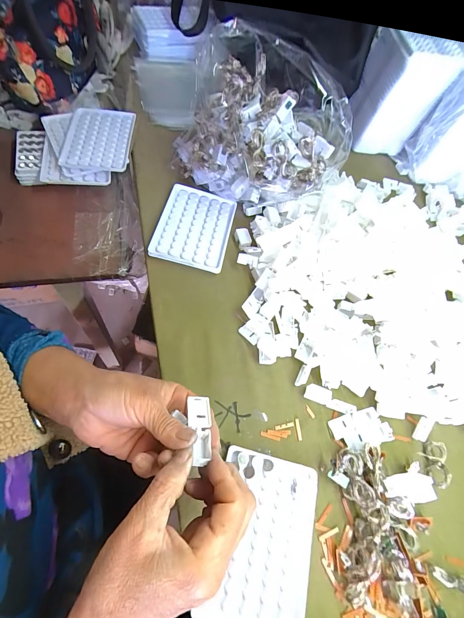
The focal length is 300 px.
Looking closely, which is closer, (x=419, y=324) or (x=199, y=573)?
(x=199, y=573)

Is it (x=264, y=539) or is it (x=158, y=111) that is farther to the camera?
(x=158, y=111)

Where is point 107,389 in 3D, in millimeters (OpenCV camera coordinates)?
(-103, 66, 246)

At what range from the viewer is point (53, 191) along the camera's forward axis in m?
0.444

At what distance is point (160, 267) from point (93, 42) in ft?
1.536

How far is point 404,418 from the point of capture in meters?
0.342

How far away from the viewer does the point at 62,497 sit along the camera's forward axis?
1.114ft

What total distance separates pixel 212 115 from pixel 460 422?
47.0 centimetres

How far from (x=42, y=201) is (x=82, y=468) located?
372 millimetres

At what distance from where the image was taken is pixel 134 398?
24.1 centimetres

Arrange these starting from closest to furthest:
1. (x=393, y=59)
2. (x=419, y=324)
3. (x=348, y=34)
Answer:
(x=419, y=324)
(x=393, y=59)
(x=348, y=34)

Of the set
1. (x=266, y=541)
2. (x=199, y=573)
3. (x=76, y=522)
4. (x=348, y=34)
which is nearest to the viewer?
(x=199, y=573)

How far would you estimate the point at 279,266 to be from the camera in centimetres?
36.6

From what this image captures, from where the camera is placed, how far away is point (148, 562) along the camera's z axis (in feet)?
0.579

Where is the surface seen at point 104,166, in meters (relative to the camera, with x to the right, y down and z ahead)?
(-0.186, -0.208, 0.435)

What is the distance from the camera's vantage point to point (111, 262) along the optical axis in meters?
0.416

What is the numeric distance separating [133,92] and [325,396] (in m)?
0.572

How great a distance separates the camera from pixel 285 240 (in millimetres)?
392

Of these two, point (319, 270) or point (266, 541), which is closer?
point (266, 541)

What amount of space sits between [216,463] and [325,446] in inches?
5.92

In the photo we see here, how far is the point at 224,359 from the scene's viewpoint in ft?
1.113

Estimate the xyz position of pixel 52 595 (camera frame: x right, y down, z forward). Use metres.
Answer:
(-0.176, 0.281, 0.291)

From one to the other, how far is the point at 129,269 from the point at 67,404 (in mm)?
213
